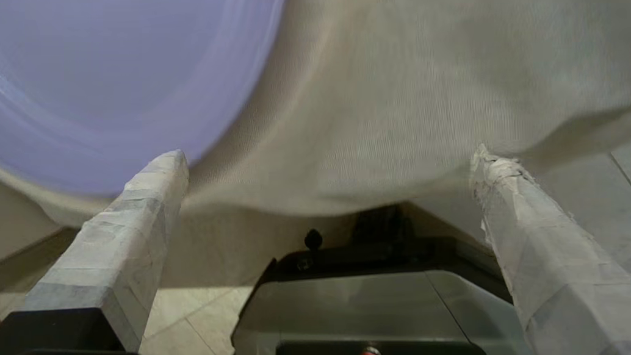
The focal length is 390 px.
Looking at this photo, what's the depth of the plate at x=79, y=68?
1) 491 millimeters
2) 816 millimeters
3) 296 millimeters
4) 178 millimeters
4
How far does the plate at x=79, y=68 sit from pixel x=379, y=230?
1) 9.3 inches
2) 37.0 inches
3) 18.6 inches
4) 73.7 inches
3
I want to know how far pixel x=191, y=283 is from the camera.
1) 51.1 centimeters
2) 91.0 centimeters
2
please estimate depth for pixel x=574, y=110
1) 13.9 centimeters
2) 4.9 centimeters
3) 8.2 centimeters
1
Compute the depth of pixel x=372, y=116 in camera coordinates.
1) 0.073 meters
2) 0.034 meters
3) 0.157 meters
3
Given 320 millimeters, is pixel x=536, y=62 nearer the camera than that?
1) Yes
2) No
1
